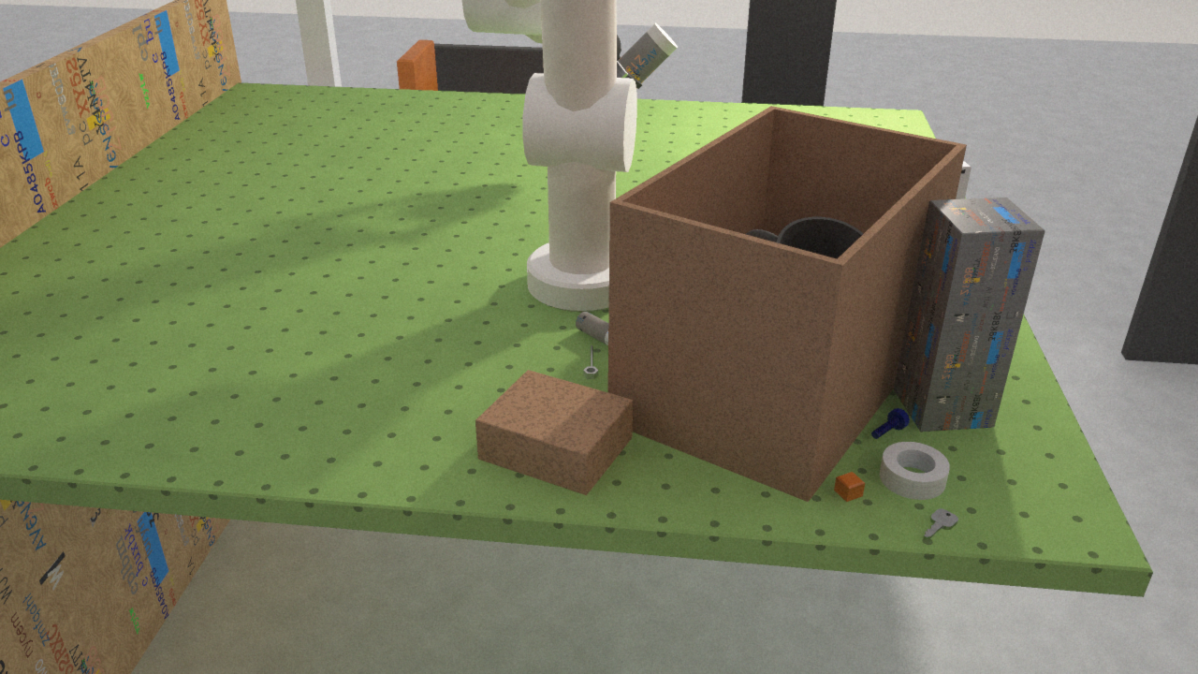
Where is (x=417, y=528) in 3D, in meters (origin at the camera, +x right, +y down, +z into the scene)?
(-0.151, 0.159, 0.827)

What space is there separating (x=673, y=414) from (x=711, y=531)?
11.8 centimetres

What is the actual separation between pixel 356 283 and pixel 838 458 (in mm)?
592

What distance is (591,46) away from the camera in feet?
3.158

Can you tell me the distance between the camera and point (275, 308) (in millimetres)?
1102

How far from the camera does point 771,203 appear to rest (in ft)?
3.485

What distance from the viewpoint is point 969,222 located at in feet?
2.709

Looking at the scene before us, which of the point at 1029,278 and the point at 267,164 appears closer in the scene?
the point at 1029,278

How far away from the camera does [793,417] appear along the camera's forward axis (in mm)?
797

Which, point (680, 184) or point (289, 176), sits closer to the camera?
point (680, 184)

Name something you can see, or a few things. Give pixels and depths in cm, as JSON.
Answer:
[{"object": "box", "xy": [966, 312], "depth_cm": 84.7}, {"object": "key", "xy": [941, 522], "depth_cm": 80.0}]

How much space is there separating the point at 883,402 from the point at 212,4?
4.462 feet

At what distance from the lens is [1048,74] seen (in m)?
4.446

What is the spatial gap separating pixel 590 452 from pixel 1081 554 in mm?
392

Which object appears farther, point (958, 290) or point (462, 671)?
point (462, 671)

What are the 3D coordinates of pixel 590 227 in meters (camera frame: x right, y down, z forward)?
(-0.010, -0.117, 1.071)

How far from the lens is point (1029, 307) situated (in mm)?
2621

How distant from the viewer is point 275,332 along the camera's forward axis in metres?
1.057
